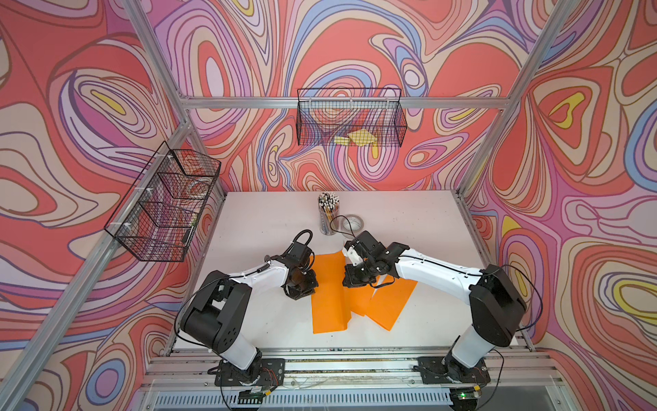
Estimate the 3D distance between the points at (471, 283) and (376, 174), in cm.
79.4
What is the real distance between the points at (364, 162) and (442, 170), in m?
0.38
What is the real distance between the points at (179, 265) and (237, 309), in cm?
61.1
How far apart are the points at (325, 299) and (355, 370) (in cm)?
24.3
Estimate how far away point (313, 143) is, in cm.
107.7
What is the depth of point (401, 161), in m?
1.15
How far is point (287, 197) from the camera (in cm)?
125.5
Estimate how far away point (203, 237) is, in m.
1.11
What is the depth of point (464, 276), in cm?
49.7
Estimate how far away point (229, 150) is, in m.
1.09
